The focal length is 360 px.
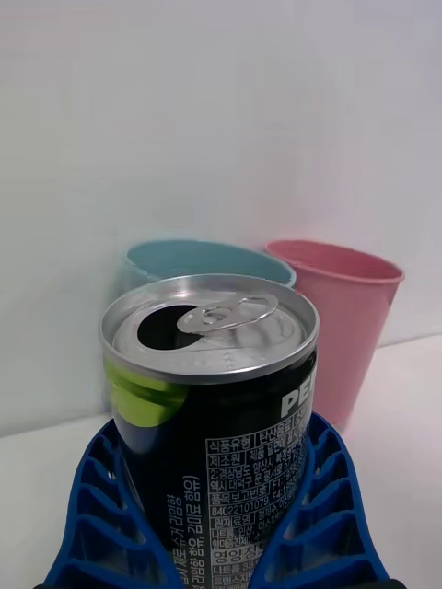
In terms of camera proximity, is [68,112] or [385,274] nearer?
[68,112]

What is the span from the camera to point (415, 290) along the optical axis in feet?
2.325

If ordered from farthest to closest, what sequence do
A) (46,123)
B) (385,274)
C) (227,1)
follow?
(385,274) → (227,1) → (46,123)

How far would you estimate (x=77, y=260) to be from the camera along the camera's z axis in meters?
0.374

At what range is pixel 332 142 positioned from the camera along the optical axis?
47.4cm

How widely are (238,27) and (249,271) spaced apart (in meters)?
0.251

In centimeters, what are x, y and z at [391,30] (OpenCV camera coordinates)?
(21.7, -33.6, 45.3)

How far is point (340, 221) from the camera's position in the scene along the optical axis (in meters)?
0.535

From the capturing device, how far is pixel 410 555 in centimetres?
33.4

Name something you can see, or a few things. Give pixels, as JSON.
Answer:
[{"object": "can", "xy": [216, 405]}]

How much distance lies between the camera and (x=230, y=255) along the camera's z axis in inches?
16.70

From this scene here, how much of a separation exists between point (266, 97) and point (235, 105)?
0.042m

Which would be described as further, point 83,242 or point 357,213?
point 357,213

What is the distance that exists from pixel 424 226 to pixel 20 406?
2.243 feet

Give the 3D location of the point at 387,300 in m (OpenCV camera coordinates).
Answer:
(0.185, 0.005, 0.398)

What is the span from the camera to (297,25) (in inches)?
15.44

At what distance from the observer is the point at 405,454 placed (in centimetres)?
45.8

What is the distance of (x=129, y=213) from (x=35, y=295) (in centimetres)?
12.8
